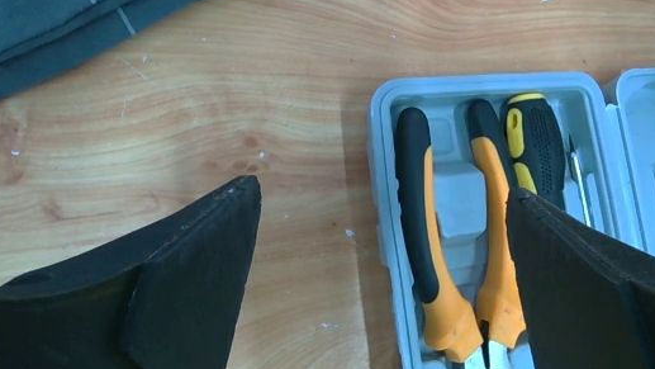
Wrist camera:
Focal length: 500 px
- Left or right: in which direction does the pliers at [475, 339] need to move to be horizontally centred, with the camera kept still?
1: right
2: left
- 2
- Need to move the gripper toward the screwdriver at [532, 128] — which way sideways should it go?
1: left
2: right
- 2
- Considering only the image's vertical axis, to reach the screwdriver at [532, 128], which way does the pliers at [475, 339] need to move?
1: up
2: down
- 1
